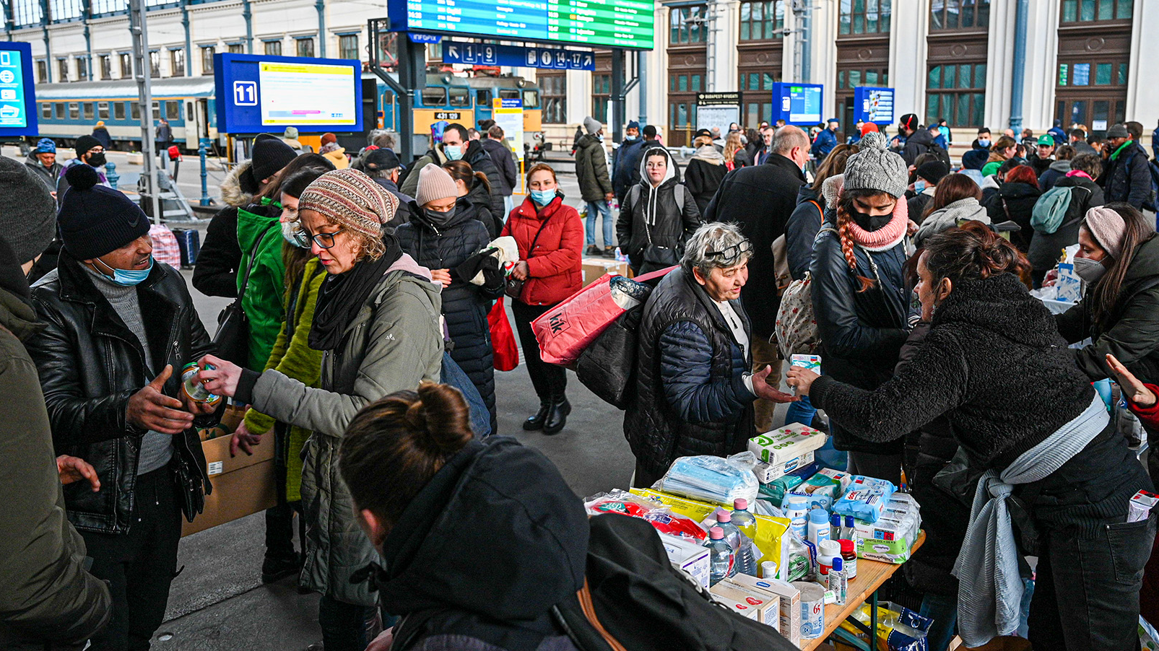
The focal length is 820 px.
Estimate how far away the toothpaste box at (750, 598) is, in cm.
218.6
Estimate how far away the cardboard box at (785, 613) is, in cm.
221.7
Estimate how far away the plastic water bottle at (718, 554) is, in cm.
229.1
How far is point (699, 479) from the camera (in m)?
2.664
